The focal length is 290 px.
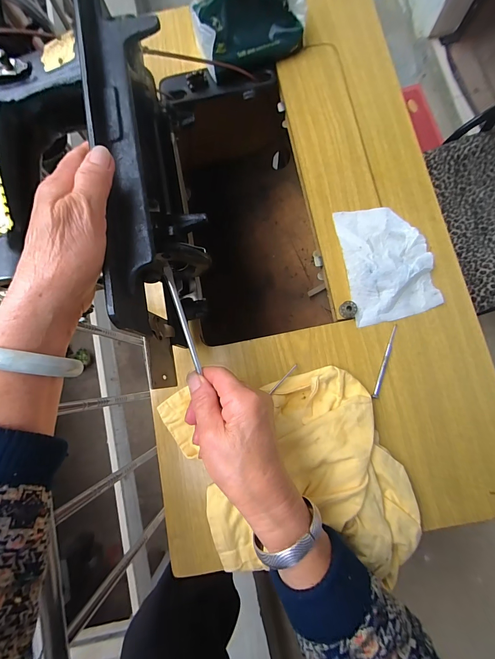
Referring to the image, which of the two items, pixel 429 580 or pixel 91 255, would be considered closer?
pixel 91 255

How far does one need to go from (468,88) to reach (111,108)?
1581mm

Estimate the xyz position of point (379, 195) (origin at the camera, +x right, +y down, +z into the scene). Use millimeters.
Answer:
(184, -186, 410)

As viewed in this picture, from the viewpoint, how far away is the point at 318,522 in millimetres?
246

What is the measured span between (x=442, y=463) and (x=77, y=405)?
0.55m

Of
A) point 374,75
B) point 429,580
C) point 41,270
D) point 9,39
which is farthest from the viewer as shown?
point 429,580

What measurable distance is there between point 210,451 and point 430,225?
0.40m

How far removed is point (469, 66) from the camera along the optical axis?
1.17 meters

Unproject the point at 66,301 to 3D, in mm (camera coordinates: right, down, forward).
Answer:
(-123, -19, 199)

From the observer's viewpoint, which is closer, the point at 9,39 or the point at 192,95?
the point at 9,39

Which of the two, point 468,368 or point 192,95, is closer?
point 468,368

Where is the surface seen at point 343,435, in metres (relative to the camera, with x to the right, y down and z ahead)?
(0.107, 0.118, 0.326)

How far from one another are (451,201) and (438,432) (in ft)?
2.13

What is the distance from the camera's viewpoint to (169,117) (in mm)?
379

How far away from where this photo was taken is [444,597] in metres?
0.94

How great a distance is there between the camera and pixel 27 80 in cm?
31.6

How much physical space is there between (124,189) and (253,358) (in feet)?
0.77

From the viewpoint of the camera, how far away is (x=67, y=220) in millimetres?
190

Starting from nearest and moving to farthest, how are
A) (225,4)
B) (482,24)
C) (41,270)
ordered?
(41,270), (225,4), (482,24)

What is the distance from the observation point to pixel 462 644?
91.8cm

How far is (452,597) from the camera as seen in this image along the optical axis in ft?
3.08

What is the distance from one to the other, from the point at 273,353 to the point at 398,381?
0.517ft

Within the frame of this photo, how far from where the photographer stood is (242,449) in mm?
223
